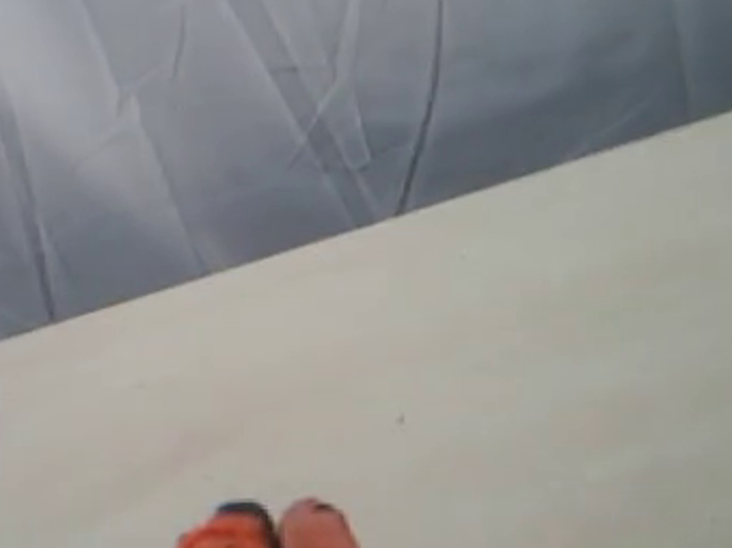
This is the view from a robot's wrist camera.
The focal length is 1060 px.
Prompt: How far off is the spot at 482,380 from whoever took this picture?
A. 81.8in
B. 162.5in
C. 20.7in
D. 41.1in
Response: C

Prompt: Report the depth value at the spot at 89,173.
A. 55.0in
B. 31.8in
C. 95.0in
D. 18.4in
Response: B

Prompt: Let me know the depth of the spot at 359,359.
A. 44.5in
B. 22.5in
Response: B

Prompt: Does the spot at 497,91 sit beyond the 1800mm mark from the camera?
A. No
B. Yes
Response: A

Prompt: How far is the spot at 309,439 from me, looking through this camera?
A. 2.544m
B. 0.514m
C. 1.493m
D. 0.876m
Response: B

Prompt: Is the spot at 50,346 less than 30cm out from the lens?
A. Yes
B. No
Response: B

